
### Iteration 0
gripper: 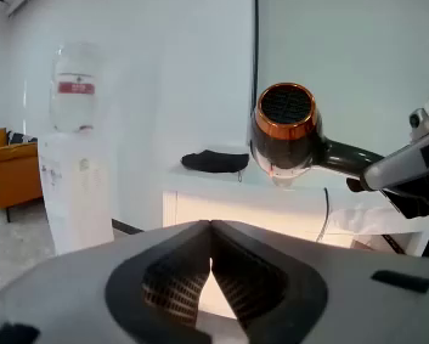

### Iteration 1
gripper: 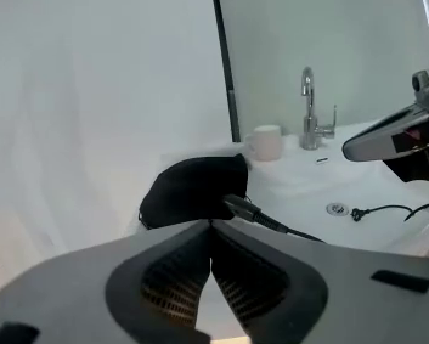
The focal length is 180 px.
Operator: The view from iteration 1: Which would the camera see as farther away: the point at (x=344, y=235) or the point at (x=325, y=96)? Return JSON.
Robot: {"result": "point at (x=325, y=96)"}
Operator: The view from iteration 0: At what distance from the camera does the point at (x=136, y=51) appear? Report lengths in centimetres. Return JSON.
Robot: {"result_cm": 100.1}
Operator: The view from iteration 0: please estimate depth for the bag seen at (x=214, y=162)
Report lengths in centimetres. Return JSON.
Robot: {"result_cm": 76.6}
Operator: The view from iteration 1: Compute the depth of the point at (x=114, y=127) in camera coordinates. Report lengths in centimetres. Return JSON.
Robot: {"result_cm": 57.8}
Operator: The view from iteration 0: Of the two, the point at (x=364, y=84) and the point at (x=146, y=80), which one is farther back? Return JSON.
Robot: {"result": "point at (x=146, y=80)"}
